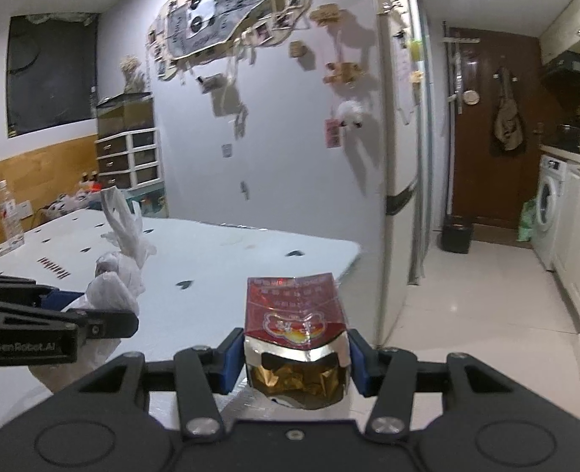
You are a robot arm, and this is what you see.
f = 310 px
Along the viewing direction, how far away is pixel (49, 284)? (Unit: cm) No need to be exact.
It's roughly 49 cm from the lens.
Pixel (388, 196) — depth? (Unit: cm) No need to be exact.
The camera is 106 cm from pixel (388, 196).
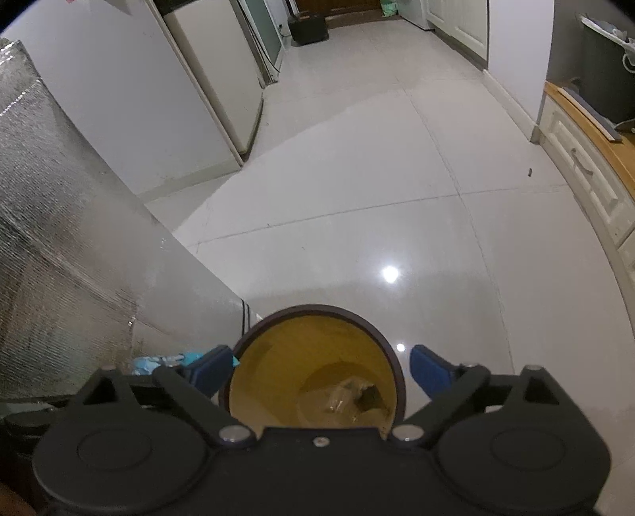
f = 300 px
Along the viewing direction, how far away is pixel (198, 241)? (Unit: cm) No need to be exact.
It's roughly 88 cm from the lens.
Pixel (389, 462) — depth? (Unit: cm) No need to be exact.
The camera is 5 cm from pixel (389, 462).
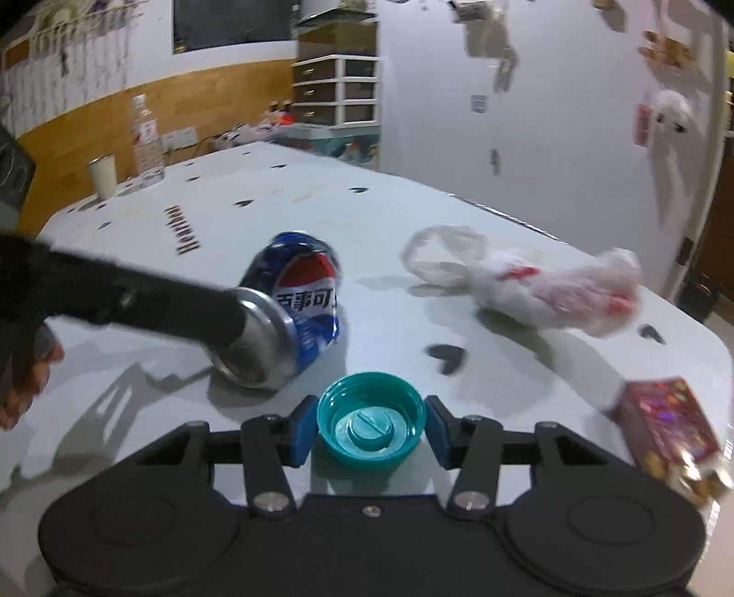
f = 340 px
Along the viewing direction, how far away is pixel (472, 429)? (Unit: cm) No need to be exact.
It's roughly 10 cm from the lens.
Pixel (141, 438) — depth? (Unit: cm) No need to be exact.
The camera is 16 cm from pixel (141, 438).
